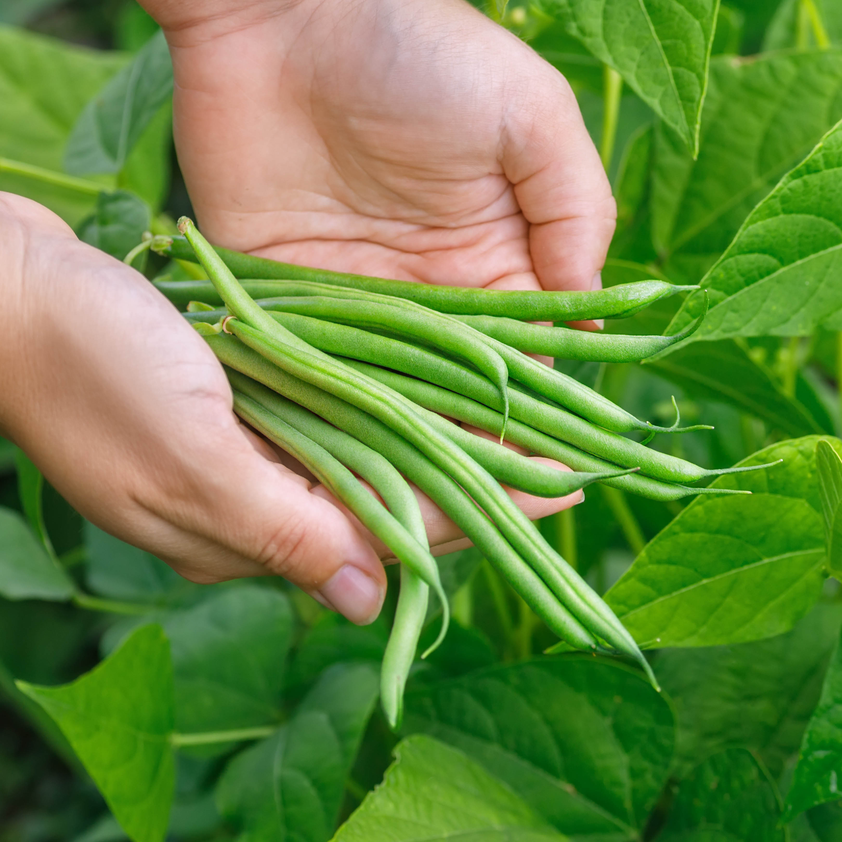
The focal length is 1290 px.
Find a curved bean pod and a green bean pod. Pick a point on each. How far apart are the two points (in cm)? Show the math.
Curved bean pod: at (442, 296), depth ≈ 34.1 cm
Green bean pod: at (486, 395), depth ≈ 32.3 cm
Offset across the image ≈ 2.9 cm
Depth offset = 34.1 − 32.3 = 1.8 cm
Distance = √(offset across the image² + depth offset²) = √(2.9² + 1.8²) = 3.4 cm
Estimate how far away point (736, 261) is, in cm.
30.6
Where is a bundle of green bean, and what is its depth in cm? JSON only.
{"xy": [395, 425], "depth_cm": 31.6}
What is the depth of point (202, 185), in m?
0.39
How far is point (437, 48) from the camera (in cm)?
35.0
